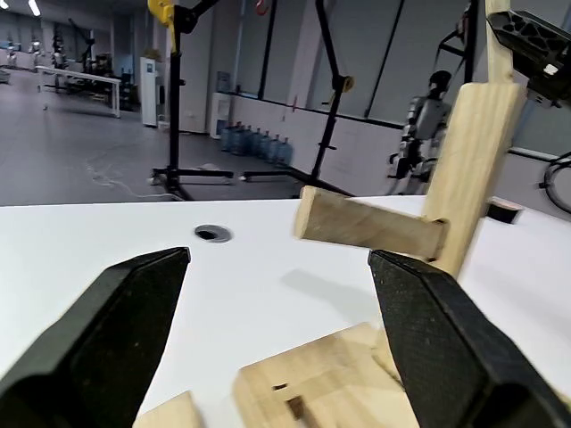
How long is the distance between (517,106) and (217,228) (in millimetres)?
369

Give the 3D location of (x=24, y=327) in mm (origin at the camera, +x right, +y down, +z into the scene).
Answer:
(-208, 75, 213)

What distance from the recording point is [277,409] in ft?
0.559

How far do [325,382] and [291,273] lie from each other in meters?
0.173

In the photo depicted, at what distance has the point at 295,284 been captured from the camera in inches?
13.16

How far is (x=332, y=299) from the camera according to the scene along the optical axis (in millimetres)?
324

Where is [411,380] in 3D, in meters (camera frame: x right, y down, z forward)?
(0.032, 0.038, 0.070)

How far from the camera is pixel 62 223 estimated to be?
1.164ft

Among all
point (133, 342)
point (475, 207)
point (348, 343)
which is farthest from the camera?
point (348, 343)

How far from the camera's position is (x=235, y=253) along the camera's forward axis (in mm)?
372

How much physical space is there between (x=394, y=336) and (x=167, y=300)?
6.8 cm

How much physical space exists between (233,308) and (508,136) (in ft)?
0.857

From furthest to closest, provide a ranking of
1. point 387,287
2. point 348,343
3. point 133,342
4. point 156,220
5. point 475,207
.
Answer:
point 156,220
point 348,343
point 475,207
point 387,287
point 133,342

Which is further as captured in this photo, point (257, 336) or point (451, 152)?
point (257, 336)

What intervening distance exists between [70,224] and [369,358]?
0.394 m

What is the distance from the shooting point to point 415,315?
6.9 cm

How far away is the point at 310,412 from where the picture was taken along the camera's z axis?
0.173m

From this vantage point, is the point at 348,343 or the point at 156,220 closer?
the point at 348,343

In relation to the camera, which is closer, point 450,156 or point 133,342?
point 133,342

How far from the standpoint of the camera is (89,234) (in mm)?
345

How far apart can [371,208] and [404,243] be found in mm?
43

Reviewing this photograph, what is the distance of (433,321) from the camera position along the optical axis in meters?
0.061

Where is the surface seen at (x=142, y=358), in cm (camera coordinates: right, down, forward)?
(-3.5, 3.1, 6.7)
